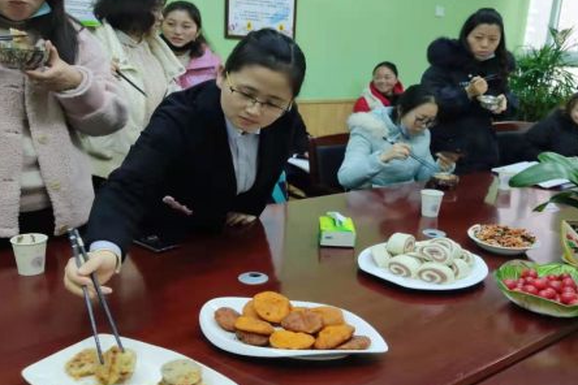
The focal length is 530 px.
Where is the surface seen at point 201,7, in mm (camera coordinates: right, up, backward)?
(-613, 1303, -3753)

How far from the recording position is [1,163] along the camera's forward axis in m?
1.24

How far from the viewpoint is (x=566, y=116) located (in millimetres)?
3322

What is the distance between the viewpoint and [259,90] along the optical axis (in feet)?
3.71

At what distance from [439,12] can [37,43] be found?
4640mm

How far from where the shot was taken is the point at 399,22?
192 inches

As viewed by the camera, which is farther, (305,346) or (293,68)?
(293,68)

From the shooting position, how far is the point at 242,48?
1164 mm

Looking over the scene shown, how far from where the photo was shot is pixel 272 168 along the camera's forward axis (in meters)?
1.41

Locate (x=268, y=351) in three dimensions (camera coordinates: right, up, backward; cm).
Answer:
(-3, -25, -84)

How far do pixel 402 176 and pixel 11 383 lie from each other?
185 centimetres

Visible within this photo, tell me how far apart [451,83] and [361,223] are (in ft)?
4.37

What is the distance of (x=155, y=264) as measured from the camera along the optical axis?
122 centimetres

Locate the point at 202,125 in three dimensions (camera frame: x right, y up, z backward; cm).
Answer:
(-20, 16, -127)

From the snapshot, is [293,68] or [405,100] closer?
[293,68]

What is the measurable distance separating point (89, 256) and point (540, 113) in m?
5.48

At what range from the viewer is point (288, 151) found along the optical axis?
4.71 ft

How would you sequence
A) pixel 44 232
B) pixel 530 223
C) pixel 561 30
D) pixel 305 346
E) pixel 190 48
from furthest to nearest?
pixel 561 30 > pixel 190 48 > pixel 530 223 > pixel 44 232 > pixel 305 346

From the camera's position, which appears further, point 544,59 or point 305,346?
point 544,59

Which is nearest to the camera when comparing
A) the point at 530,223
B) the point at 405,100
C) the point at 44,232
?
the point at 44,232

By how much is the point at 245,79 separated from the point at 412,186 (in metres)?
1.16

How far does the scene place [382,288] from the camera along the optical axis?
117 cm

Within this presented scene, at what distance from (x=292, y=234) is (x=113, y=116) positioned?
0.55m
